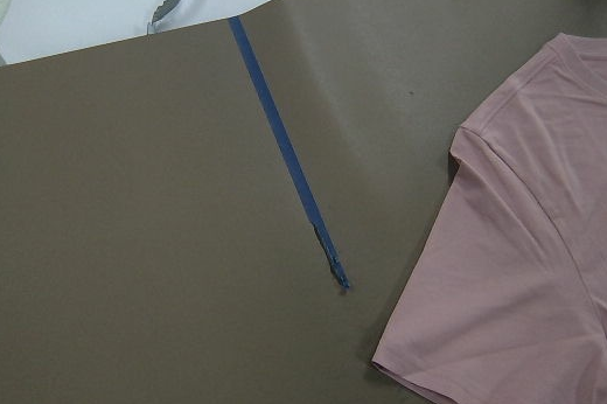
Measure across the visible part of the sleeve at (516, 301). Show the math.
Real size: about 14.3 cm
Edges: (418, 262), (603, 336)
Size in pixels = sqrt((603 - 418)^2 + (336 - 262)^2) = 199 px
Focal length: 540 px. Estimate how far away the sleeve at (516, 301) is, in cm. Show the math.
Depth = focal length * real size / size in pixels = 540 * 14.3 / 199 = 38.8 cm
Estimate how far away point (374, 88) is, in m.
0.459
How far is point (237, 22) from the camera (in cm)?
46.9
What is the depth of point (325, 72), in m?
0.459
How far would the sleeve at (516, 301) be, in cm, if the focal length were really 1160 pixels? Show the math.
Depth = focal length * real size / size in pixels = 1160 * 14.3 / 199 = 83.4 cm
